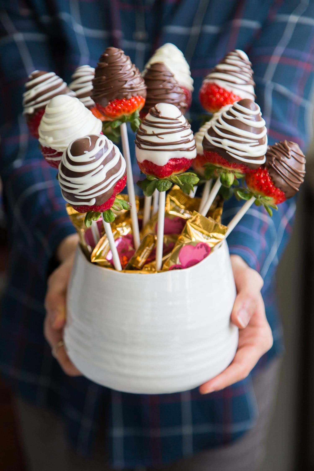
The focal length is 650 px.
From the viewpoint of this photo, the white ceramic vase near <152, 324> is 22 inches away.
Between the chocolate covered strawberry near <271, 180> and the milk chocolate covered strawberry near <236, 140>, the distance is 2 inches.
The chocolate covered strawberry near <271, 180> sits 21 inches from the camera.
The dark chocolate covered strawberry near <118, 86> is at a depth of 20 inches.
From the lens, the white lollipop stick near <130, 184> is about 22 inches away.
